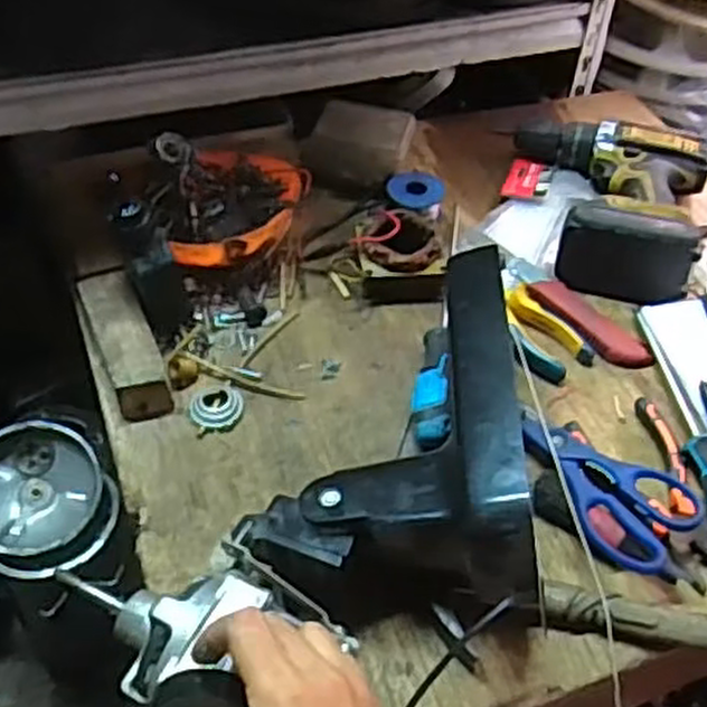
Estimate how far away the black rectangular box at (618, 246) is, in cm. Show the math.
Edge pixels: (560, 237), (691, 270)
True span ~ 11.8 cm
Span in pixels = sqrt((691 - 560)**2 + (270 - 237)**2) = 135 px
Focal length ~ 870 px
Distance = focal length * true span / span in pixels = 870 * 11.8 / 135 = 76.0 cm
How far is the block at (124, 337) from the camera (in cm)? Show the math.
Edge pixels: (92, 275), (156, 418)
True span ~ 12.1 cm
Span in pixels = sqrt((156 - 92)**2 + (418 - 275)**2) = 157 px
Distance = focal length * true span / span in pixels = 870 * 12.1 / 157 = 67.1 cm
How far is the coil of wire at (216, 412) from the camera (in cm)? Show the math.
Edge pixels: (188, 409), (244, 409)
True span ~ 4.2 cm
Span in pixels = 244 - 188 = 56 px
Distance = focal length * true span / span in pixels = 870 * 4.2 / 56 = 65.2 cm
